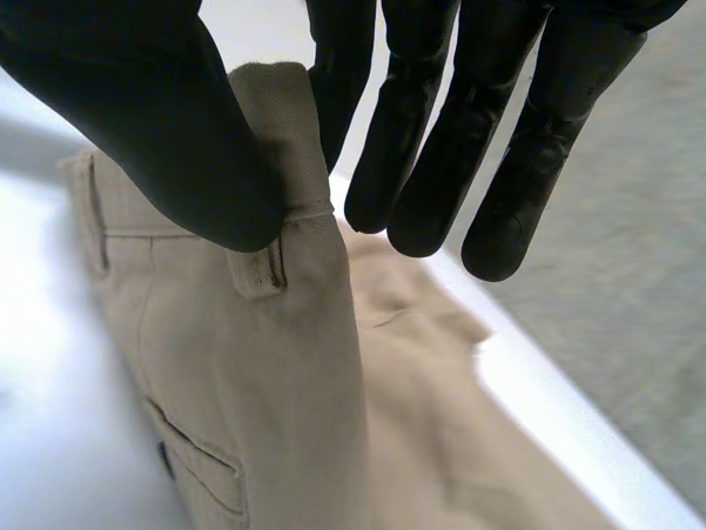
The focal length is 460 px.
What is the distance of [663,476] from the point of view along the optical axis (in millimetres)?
561

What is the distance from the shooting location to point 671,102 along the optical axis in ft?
2.081

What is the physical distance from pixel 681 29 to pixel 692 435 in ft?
1.773

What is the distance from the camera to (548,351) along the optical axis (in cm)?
68.9

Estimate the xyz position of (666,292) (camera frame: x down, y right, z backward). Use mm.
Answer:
(35, 408, -598)

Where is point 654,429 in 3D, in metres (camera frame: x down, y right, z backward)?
(0.207, 0.380, -0.577)

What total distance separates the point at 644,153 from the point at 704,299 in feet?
0.708

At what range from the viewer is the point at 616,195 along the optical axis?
664 mm

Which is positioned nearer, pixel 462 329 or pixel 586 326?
pixel 462 329

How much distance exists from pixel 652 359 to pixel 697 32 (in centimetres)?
44.6

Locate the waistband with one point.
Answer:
(278,120)

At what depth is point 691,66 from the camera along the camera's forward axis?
0.624m

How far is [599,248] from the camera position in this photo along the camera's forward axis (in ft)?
2.191

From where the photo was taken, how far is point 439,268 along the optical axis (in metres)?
0.750

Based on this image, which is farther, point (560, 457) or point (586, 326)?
point (586, 326)

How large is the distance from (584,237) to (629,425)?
26.5 cm

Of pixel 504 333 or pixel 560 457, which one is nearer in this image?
pixel 560 457

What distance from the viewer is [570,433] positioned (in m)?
0.516
